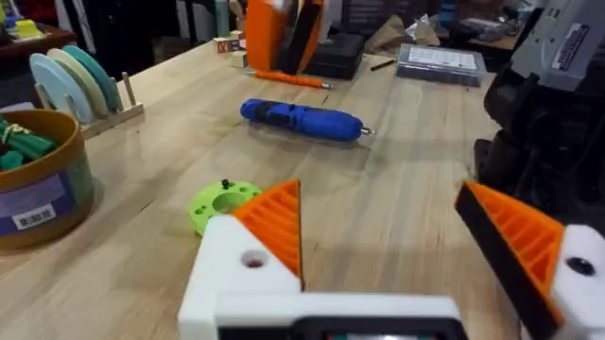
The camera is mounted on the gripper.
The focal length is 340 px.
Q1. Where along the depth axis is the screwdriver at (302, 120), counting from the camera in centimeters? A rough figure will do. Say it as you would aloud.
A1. fifty-four centimetres

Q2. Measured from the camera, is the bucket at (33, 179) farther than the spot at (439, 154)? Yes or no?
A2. no

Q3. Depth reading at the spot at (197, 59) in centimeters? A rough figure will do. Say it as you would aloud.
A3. eighty-five centimetres

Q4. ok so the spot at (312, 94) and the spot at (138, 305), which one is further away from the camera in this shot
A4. the spot at (312, 94)

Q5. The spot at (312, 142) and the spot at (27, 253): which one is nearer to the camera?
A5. the spot at (27, 253)

